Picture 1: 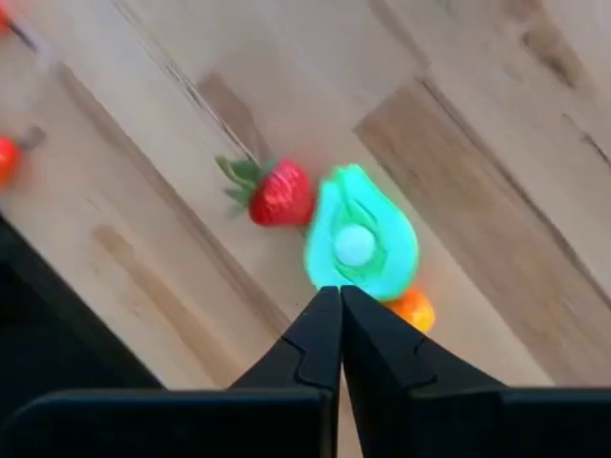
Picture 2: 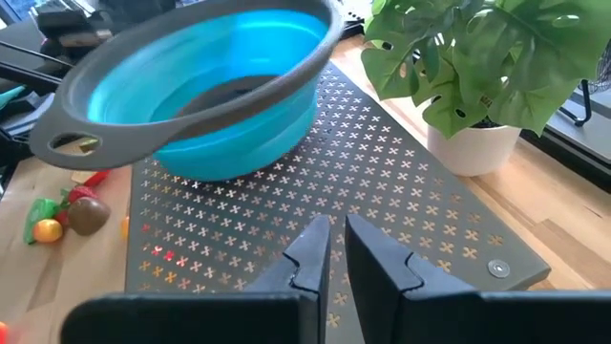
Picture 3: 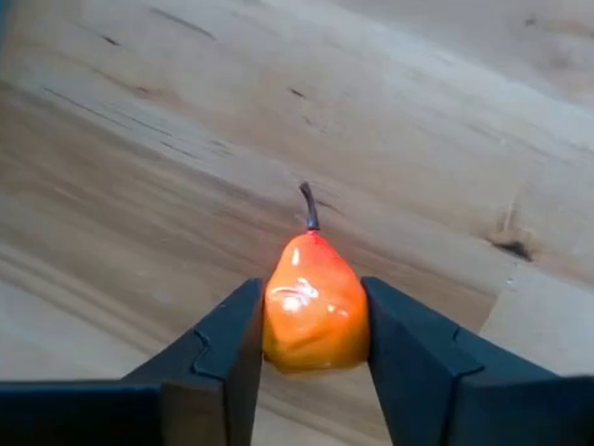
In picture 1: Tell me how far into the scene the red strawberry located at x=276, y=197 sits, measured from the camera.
Approx. 6.8 in.
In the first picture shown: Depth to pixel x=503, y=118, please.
Approx. 6.8 in.
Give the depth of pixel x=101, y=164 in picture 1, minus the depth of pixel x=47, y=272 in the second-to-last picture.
-6.6 in.
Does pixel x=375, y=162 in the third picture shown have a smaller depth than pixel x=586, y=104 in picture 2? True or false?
True.
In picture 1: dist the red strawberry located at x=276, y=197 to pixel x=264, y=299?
Approx. 2.7 in.
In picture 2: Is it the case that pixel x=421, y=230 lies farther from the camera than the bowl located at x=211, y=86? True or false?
False.
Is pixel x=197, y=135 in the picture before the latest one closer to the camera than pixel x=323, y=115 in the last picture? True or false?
False.
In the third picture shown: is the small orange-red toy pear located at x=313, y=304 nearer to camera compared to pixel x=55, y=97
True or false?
True.
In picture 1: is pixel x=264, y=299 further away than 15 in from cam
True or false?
False.
